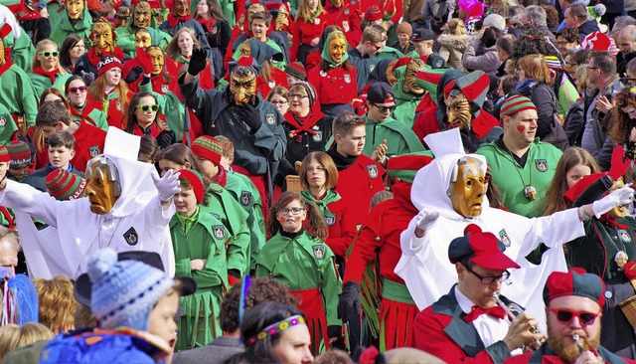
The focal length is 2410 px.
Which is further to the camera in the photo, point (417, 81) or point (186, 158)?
point (417, 81)

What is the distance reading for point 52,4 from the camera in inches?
1343

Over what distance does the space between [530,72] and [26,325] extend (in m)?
11.7

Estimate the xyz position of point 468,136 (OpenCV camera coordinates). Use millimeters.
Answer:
(1268, -381, 20281)

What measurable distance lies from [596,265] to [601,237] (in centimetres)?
18

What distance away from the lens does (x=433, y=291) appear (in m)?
14.4

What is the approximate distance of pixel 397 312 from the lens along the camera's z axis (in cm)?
1532

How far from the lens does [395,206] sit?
15.6 m

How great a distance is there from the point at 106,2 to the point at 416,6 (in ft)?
18.2

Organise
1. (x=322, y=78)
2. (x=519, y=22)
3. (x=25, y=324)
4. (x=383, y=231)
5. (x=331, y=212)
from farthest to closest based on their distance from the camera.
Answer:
(x=519, y=22)
(x=322, y=78)
(x=331, y=212)
(x=383, y=231)
(x=25, y=324)

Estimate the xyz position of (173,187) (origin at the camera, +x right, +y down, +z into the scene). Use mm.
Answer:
(-884, 33, 14716)

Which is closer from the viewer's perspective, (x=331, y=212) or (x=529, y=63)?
(x=331, y=212)

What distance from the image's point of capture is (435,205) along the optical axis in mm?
14918

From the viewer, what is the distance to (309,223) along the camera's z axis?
17330 mm

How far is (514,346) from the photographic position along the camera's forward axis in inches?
455

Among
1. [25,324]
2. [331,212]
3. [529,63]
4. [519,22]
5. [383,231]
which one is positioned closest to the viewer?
[25,324]

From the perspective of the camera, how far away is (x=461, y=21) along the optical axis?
33132mm

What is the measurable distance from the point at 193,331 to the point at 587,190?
2.94 meters

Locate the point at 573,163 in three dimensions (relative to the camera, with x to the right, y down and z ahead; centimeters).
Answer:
(173, -12, 1627)

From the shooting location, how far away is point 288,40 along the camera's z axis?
112ft

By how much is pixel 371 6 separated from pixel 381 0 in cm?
170

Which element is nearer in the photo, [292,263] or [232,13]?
[292,263]

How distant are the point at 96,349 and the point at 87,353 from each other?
0.05 metres
